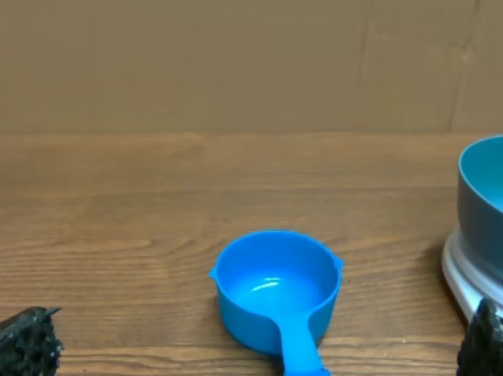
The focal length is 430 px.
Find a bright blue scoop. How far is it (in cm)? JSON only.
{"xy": [275, 273], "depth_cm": 34.0}
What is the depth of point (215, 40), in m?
0.550
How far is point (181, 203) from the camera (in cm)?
45.0
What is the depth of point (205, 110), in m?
0.595
